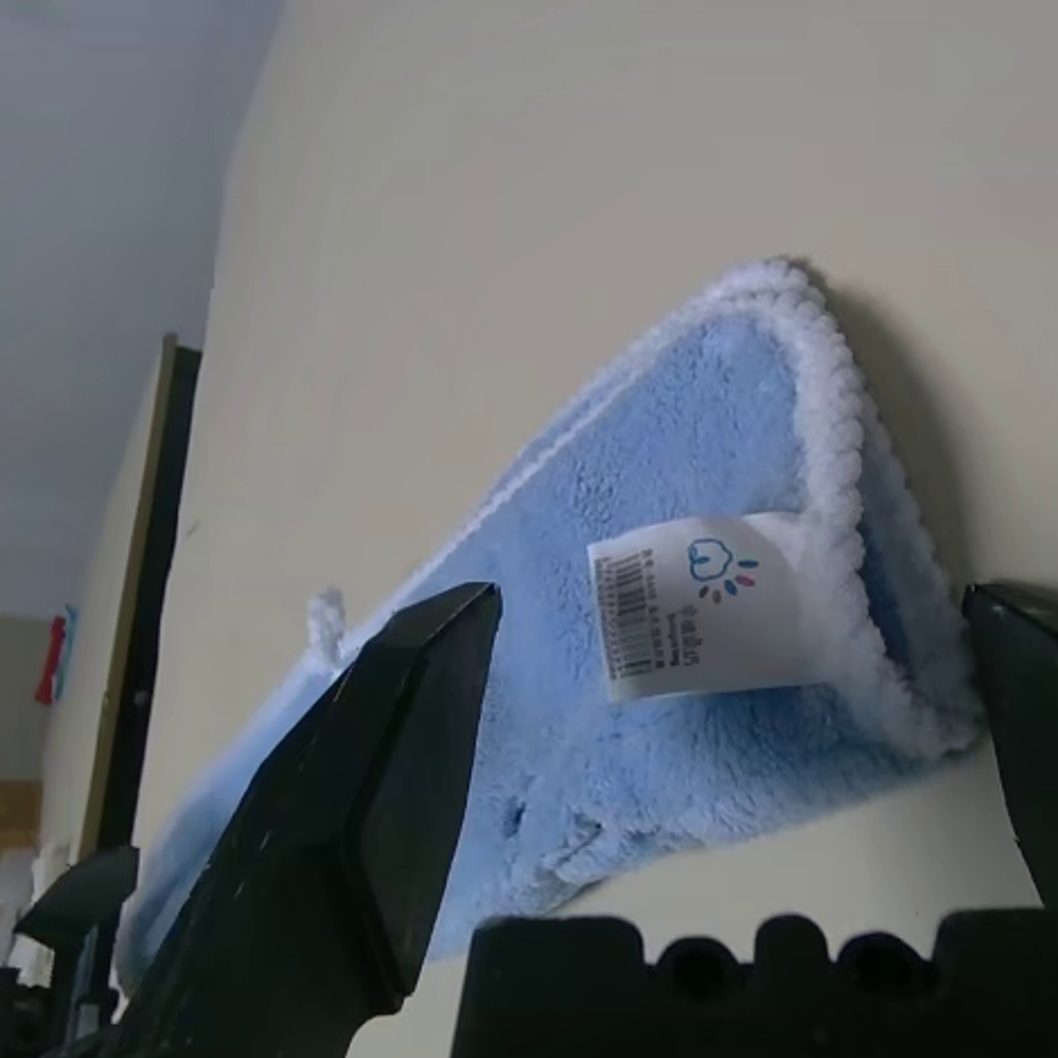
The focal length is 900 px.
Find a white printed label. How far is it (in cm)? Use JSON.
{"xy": [702, 605], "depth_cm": 10.7}
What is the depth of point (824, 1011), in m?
0.061
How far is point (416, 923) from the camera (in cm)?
9.3
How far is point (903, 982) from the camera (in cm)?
6.6
